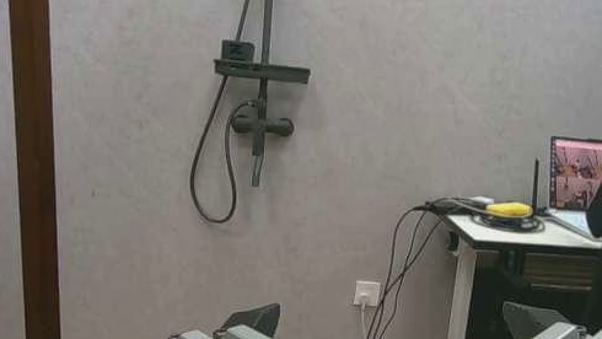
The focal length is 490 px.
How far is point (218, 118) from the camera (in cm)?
155.5
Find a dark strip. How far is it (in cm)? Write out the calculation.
Pixel: (39, 237)
Edge pixels: (20, 195), (54, 194)
Size in the image = √((54 - 20)² + (195 - 194)²) = 34 px
Real size ≈ 5.3 cm
Depth = focal length × real size / size in the image = 490 × 5.3 / 34 = 76.4 cm
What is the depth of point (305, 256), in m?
1.67
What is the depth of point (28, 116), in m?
0.75
